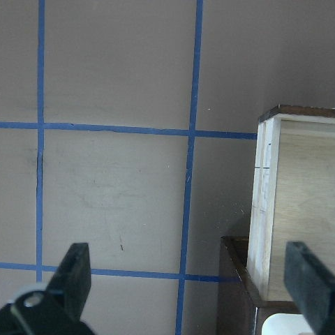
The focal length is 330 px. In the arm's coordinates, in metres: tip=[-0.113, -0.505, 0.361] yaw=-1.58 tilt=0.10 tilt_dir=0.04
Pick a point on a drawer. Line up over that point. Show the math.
Drawer: pixel (326, 209)
Spot straight below the gripper: (177, 167)
Gap right in the picture ≈ 0.179 m
Gap up in the picture ≈ -0.041 m
Picture right, in the arm's axes = (cos(yaw), sin(yaw)) = (cos(-1.58), sin(-1.58)) = (-0.009, -1.000)
Picture up, in the arm's axes = (-sin(yaw), cos(yaw)) = (1.000, -0.009)
Move = gap right × picture right + gap up × picture up = 0.179 × (-0.009, -1.000) + (-0.041) × (1.000, -0.009) = (-0.043, -0.179) m
Target = tip + move = (-0.113, -0.505) + (-0.043, -0.179) = (-0.156, -0.684) m
Distance to move = √((-0.043)² + (-0.179)²) = 0.184 m
Lined up already (within 0.02 m)? 0.184 ≥ 0.02, so no
